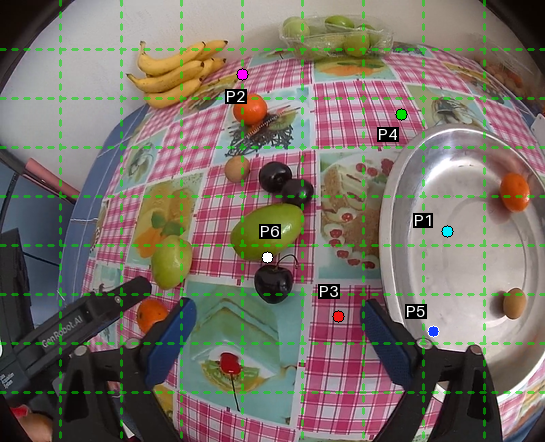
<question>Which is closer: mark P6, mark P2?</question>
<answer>Mark P6.</answer>
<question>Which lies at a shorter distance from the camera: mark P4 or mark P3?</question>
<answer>Mark P3.</answer>
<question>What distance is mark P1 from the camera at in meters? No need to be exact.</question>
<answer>About 0.13 metres.</answer>
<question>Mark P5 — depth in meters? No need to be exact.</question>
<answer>About 0.11 metres.</answer>
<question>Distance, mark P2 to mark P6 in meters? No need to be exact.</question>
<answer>About 0.35 metres.</answer>
